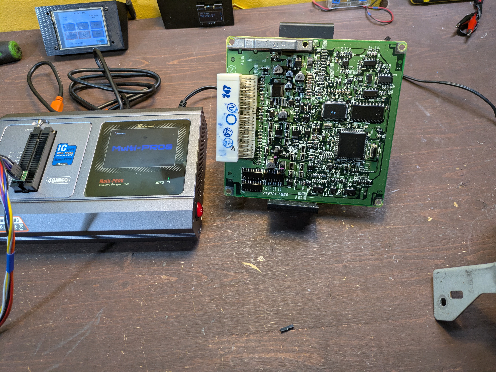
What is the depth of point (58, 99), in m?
0.45
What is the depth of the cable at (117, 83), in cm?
46.7
